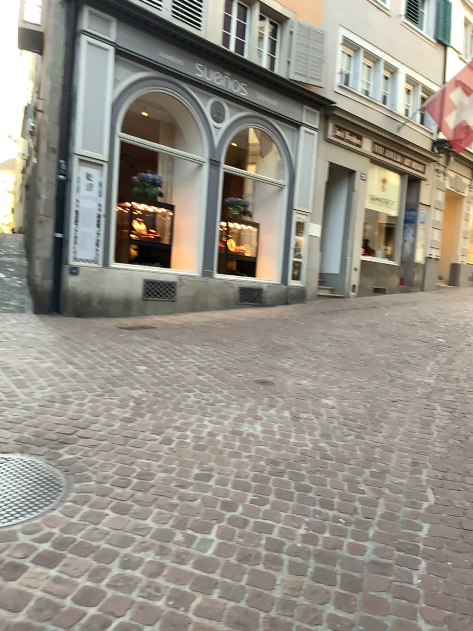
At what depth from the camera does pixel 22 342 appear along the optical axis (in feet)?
16.2

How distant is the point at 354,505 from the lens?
8.57 ft

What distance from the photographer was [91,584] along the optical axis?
6.09ft

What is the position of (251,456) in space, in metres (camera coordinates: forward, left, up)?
(3.04, -0.09, -0.85)

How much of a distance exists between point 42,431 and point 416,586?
212cm

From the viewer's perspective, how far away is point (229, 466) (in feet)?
9.47

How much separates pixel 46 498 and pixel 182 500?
0.61 metres

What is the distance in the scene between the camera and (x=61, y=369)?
4.23 meters

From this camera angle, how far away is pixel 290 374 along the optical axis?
4.85 meters

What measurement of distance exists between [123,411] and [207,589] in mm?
1756

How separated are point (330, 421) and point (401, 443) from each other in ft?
1.69

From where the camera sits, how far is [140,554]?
2.05 m

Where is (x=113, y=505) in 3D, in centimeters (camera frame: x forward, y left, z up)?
(238, 55, -88)

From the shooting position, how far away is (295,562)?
6.93 feet

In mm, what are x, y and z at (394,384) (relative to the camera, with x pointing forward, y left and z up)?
(4848, -1455, -696)

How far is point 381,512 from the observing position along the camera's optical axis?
2.56m

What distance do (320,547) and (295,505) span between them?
340mm
